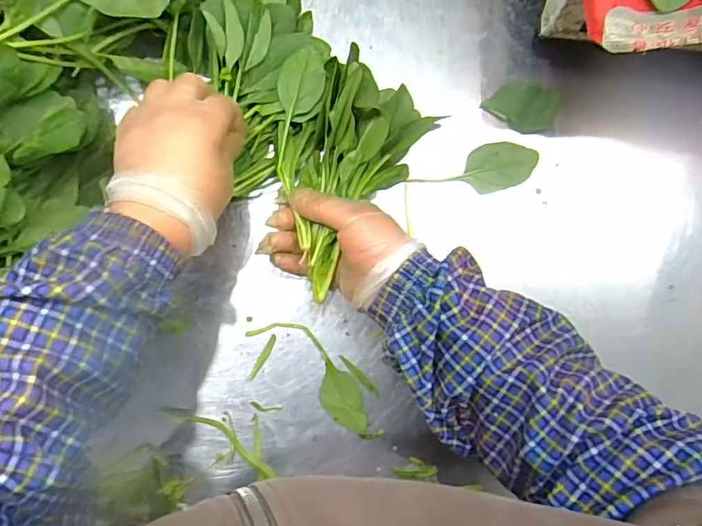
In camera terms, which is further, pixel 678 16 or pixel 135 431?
pixel 135 431

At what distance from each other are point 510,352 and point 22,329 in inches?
11.48

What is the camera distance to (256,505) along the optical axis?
241 millimetres

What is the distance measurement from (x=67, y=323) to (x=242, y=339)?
0.597 ft

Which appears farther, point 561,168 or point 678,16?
point 561,168

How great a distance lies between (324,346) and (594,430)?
22.2cm

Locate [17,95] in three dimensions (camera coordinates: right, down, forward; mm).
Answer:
(-228, -115, 363)

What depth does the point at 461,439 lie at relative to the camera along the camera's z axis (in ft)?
1.284

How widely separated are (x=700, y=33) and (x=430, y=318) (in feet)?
0.832

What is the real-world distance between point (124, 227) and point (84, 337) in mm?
69

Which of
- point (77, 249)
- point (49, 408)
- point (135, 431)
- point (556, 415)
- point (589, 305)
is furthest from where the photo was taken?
point (589, 305)

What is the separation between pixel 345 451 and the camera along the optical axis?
45.5cm

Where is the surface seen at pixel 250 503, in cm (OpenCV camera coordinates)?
(-4.6, 11.0, 24.2)

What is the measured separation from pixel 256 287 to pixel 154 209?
0.157 metres

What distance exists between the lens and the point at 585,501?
320 mm

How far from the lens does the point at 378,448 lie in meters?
0.457

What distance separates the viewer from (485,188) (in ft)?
1.547

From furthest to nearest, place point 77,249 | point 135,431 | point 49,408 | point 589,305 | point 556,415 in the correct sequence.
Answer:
point 589,305
point 135,431
point 556,415
point 77,249
point 49,408

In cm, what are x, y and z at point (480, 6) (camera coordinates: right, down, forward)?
(11.8, -23.4, 48.4)

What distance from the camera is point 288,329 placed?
1.498ft

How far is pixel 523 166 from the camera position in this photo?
475 mm

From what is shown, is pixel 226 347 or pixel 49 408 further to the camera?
pixel 226 347

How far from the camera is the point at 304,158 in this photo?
0.434 metres
